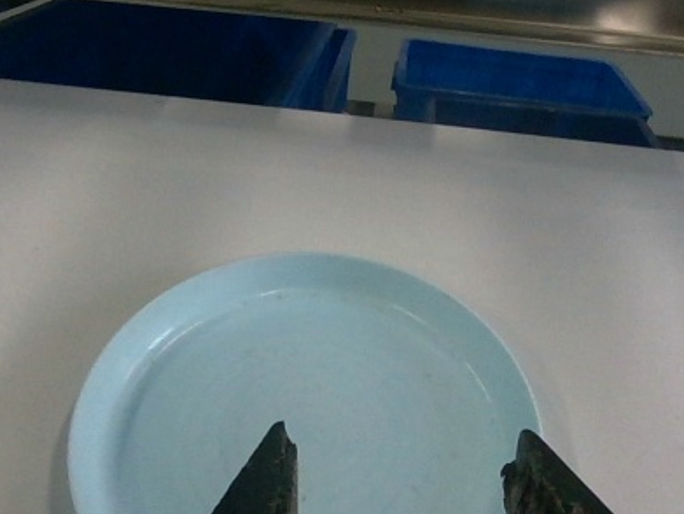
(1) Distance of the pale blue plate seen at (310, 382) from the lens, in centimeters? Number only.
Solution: 30.5
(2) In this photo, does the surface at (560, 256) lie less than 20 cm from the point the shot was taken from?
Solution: no
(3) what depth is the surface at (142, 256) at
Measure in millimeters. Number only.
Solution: 366
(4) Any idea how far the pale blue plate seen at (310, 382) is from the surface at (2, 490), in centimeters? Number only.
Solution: 13.0
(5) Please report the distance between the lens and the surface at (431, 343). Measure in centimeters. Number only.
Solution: 32.4
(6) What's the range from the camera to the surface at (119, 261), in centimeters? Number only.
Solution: 36.1
